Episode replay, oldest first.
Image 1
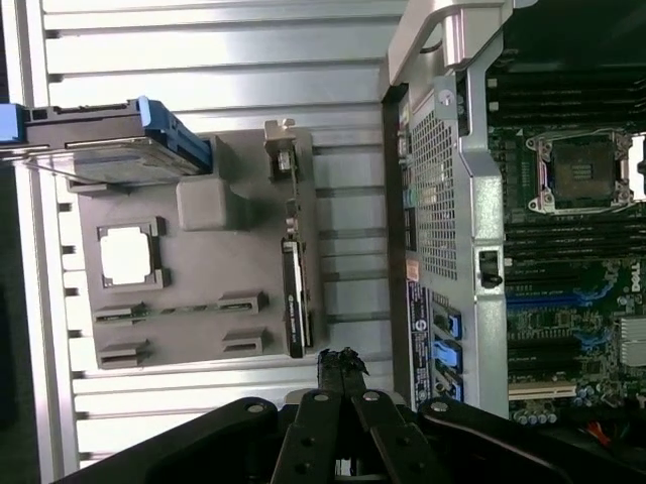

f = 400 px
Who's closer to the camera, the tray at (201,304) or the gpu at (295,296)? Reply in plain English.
The gpu.

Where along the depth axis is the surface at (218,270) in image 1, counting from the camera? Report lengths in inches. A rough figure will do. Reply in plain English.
Estimated at 15 inches.

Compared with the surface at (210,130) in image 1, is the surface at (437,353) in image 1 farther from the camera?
nope

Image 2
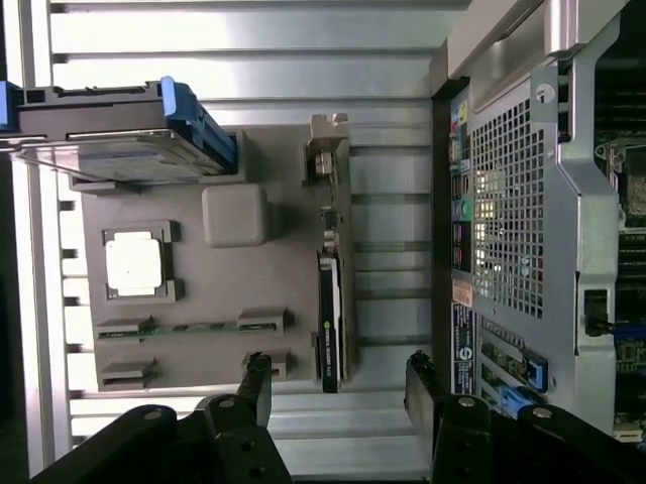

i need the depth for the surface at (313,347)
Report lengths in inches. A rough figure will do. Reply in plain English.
Approximately 12 inches.

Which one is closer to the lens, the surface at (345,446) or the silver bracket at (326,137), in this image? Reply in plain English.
The silver bracket at (326,137) is nearer.

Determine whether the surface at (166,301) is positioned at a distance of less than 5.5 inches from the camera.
nope

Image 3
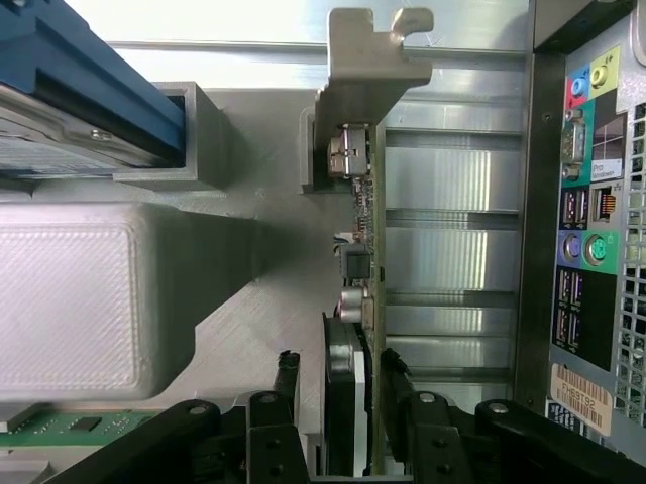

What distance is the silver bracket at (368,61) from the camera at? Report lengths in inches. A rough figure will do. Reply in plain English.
Approximately 3 inches.

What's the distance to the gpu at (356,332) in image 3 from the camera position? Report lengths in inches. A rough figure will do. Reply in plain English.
Maybe 5 inches.

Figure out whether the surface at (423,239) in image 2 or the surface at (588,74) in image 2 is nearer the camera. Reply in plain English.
The surface at (588,74) in image 2.

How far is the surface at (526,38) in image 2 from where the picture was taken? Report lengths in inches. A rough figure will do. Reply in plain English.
Close to 9 inches.

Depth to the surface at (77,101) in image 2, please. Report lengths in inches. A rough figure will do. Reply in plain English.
Somewhere near 7 inches.

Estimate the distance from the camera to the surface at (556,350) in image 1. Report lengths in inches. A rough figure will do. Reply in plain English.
Estimated at 14 inches.

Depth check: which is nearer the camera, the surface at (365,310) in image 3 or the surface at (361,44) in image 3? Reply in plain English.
The surface at (361,44) in image 3 sits closer.

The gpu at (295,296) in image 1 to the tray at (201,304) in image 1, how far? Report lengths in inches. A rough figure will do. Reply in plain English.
Roughly 5 inches.

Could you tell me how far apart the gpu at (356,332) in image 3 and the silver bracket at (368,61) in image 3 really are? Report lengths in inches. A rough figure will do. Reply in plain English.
3 inches

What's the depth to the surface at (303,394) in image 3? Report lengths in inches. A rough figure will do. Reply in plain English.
That's 8 inches.

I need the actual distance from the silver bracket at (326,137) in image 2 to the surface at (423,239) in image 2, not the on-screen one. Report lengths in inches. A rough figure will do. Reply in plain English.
6 inches

